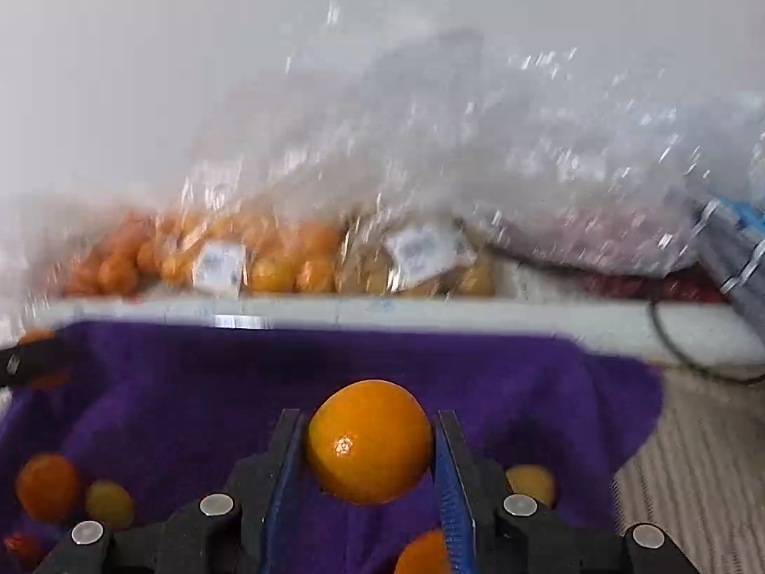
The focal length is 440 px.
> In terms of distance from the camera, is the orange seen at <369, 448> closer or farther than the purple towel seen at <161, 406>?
closer
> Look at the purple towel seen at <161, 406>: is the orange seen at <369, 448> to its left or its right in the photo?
right
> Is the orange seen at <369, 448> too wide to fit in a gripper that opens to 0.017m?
yes
